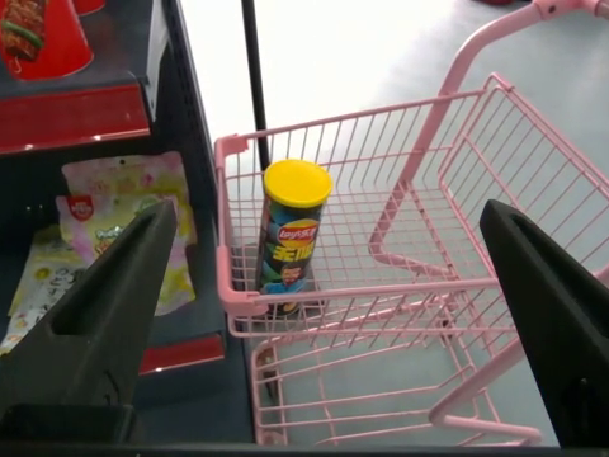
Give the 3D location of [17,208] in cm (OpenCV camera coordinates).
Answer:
(-53.2, -3.6, 75.0)

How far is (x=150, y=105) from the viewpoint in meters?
0.329

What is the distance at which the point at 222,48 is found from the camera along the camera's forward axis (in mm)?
2264

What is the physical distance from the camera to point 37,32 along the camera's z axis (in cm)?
29.7

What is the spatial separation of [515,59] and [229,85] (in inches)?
63.93

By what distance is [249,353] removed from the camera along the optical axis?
1.053 m

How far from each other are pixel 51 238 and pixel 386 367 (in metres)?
0.849

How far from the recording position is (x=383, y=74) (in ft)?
7.381

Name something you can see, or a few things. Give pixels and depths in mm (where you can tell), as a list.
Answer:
- pink wire cart (423, 164)
- yellow lid (297, 183): 406 mm

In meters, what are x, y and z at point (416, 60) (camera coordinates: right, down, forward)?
(0.630, -0.945, 2.351)

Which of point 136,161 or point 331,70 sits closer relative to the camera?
point 136,161

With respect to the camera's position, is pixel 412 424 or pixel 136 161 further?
pixel 412 424

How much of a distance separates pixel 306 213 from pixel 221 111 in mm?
1700

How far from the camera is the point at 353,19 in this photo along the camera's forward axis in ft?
8.538

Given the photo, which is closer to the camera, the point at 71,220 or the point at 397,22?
the point at 71,220

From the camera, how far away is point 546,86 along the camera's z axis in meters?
2.194

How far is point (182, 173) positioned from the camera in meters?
0.643

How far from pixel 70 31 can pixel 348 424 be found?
3.153 ft
